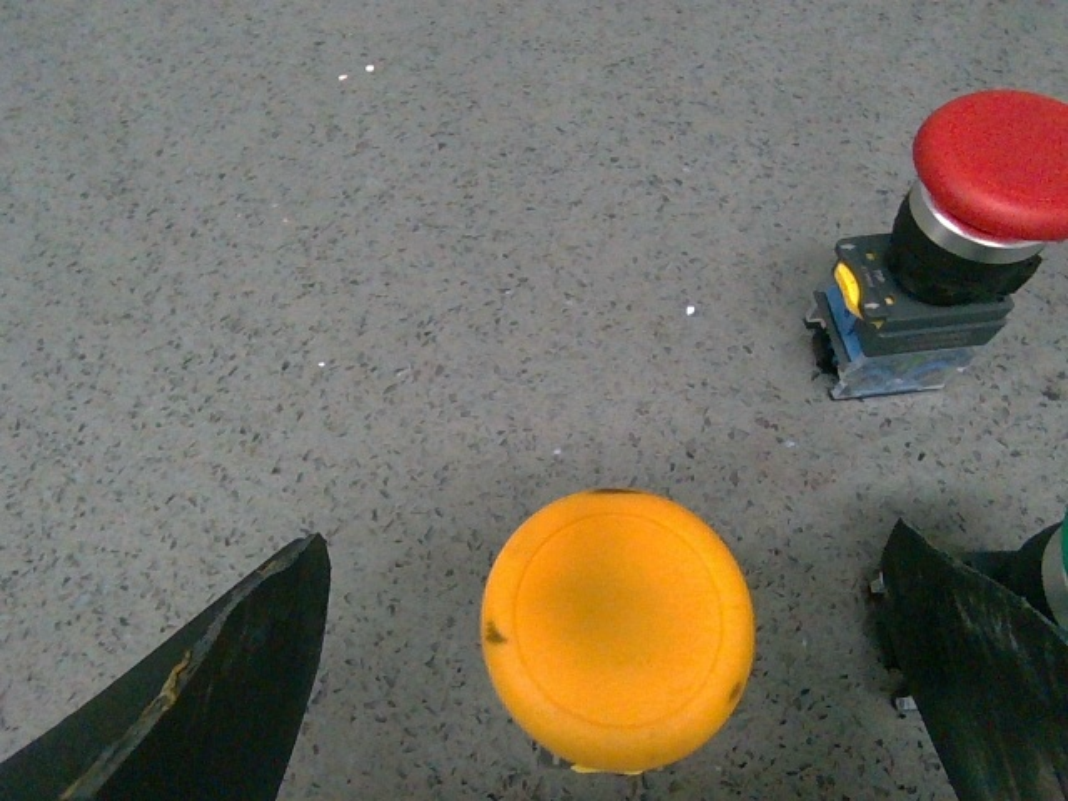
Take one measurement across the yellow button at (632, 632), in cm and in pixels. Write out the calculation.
Real span: about 3.7 cm
Endpoints: (481, 632), (755, 632)
Span in pixels = 755 - 481 = 274 px
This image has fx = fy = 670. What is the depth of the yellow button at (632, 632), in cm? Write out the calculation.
Distance = focal length * real span / span in pixels = 670 * 3.7 / 274 = 9.0 cm
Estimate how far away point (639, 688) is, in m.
0.084
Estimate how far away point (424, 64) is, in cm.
26.9
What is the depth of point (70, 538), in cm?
17.5
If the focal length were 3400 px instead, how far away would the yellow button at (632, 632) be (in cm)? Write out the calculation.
Distance = focal length * real span / span in pixels = 3400 * 3.7 / 274 = 45.9 cm
